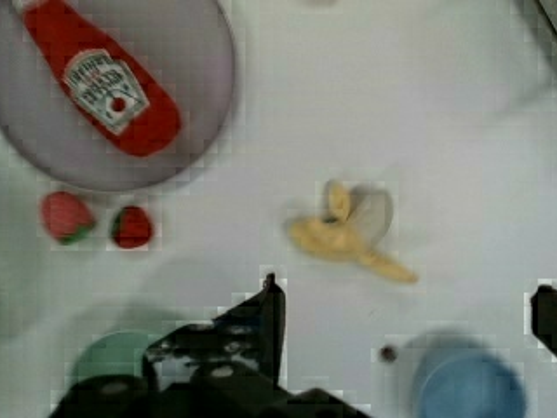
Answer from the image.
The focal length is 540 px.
The distance from the surface at x=190, y=262 to the banana at x=347, y=235 is 15.1 cm.
The surface at x=178, y=253 lies at roughly 51.9 cm from the camera.
Between the banana at x=347, y=235 and the surface at x=244, y=321, the more distant from the lens is the banana at x=347, y=235.
Of the surface at x=152, y=385 and the surface at x=446, y=378, the lower depth value goes to the surface at x=152, y=385.
The z-distance from the camera to the surface at x=300, y=230 is 50.0 cm.
The 3D distance between the surface at x=493, y=131 and the surface at x=178, y=253 comes to 32.4 cm.
Relative to the camera, the surface at x=190, y=262 sits at a depth of 51.8 cm.
The depth at the surface at x=493, y=131 is 50.9 cm.
